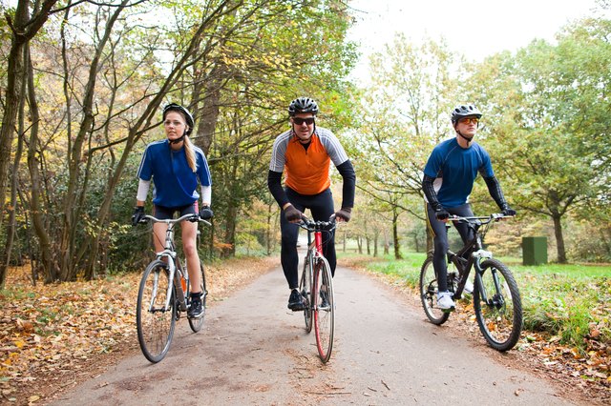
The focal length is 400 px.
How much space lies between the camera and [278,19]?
8.33 meters

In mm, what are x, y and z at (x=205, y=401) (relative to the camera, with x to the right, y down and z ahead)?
(-668, 1332, 2682)

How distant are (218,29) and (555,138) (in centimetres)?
1504

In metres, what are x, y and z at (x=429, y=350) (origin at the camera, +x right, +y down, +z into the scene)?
(1.20, 1.43, 3.89)

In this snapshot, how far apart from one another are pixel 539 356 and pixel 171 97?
1396 cm

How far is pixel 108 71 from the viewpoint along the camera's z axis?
9.84 meters

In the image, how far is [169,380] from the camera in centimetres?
308

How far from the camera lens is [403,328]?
4.87 m

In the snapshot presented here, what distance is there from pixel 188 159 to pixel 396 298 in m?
5.14

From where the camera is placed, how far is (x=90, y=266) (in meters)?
9.08

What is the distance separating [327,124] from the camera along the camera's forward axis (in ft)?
42.5

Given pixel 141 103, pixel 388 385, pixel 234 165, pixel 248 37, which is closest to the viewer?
pixel 388 385

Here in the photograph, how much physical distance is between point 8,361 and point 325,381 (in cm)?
292

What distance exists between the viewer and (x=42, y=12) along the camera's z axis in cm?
434

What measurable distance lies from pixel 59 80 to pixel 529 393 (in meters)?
12.0

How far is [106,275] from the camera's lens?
9727mm

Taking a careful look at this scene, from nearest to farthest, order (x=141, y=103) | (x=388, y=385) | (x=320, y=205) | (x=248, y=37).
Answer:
(x=388, y=385) < (x=320, y=205) < (x=248, y=37) < (x=141, y=103)

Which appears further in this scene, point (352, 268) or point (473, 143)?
point (352, 268)

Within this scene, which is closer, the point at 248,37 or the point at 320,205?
the point at 320,205

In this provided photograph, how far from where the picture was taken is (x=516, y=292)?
143 inches

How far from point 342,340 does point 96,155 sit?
431 inches

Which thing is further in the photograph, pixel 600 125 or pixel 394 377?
pixel 600 125

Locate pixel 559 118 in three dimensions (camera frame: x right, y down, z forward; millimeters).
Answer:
(12195, -4050, 19203)
